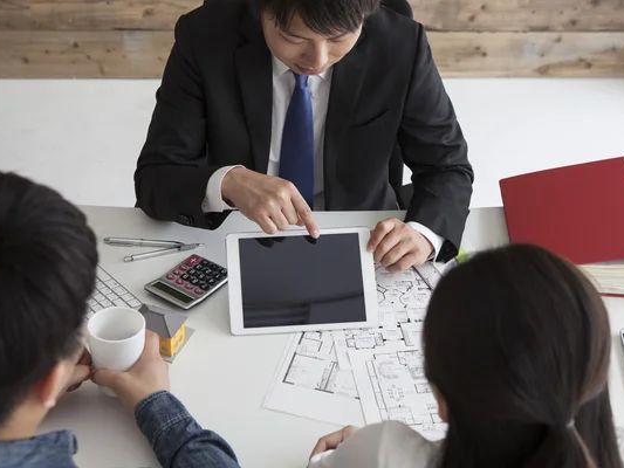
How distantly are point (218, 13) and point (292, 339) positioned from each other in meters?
0.71

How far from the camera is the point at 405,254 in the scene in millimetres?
1360

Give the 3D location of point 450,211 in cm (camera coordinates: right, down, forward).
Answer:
(27, -4, 148)

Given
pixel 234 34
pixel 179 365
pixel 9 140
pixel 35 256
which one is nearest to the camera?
pixel 35 256

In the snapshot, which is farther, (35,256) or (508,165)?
(508,165)

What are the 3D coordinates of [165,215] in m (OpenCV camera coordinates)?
(-0.28, -0.03, 1.44)

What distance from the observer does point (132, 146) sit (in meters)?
2.87

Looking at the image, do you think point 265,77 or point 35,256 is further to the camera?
point 265,77

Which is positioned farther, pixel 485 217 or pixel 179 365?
pixel 485 217

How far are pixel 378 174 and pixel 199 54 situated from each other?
0.47 m

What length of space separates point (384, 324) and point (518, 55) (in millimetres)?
2335

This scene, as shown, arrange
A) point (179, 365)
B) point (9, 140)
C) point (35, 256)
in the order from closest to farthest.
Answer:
1. point (35, 256)
2. point (179, 365)
3. point (9, 140)

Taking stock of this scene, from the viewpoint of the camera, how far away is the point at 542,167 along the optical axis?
114 inches

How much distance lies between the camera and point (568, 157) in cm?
297

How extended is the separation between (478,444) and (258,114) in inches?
36.7

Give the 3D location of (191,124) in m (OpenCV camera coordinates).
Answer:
(-0.25, -0.23, 1.56)

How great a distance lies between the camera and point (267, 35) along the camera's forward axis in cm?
138

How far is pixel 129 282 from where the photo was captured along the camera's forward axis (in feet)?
4.31

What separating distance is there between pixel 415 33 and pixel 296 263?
57 cm

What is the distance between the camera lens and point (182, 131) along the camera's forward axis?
155 centimetres

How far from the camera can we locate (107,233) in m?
1.41

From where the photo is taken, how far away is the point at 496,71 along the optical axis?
3303 millimetres

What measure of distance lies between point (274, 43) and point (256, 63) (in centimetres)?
16
